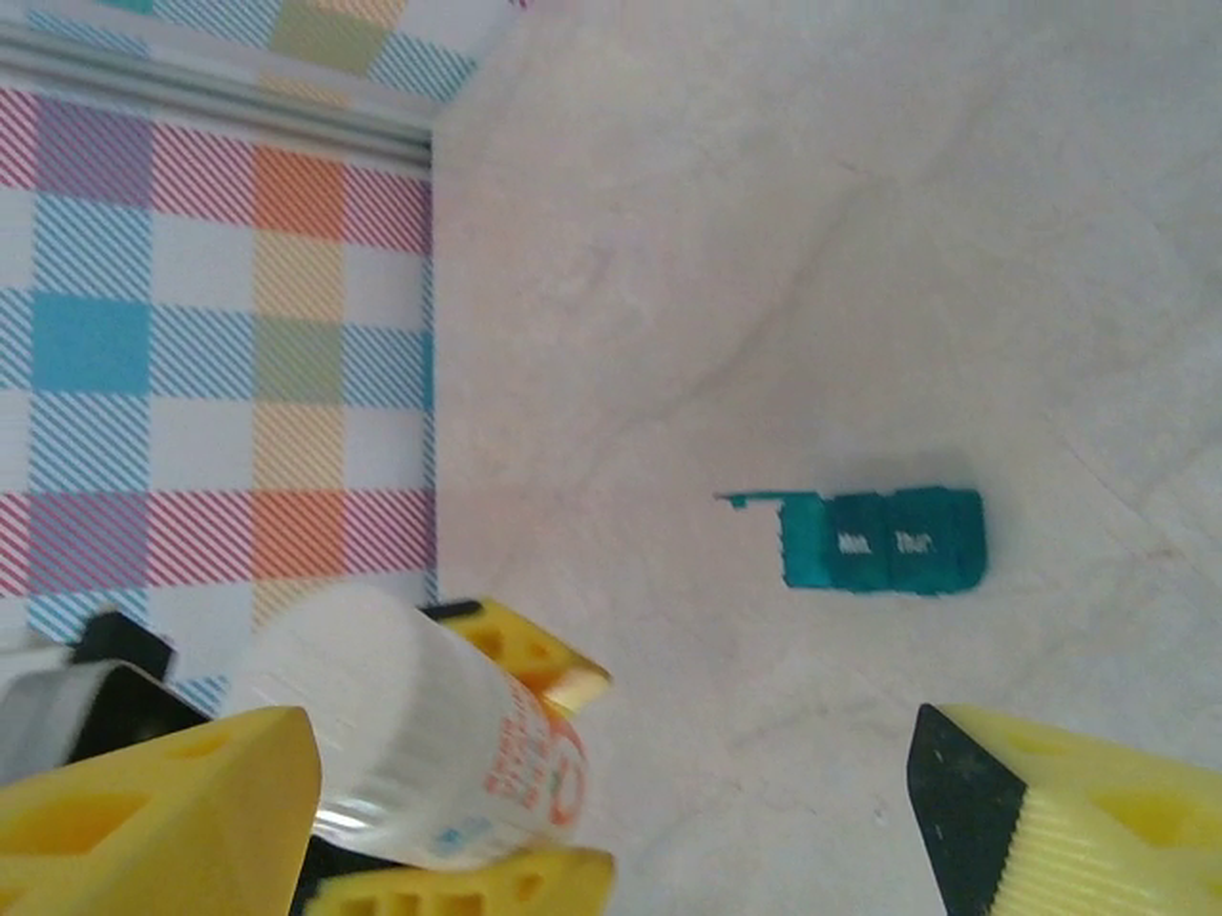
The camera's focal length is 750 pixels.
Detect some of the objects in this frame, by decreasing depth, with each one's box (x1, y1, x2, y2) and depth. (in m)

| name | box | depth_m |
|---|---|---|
| plaid cloth | [0, 74, 435, 712] | 0.719 |
| teal pill organizer | [720, 487, 987, 597] | 0.275 |

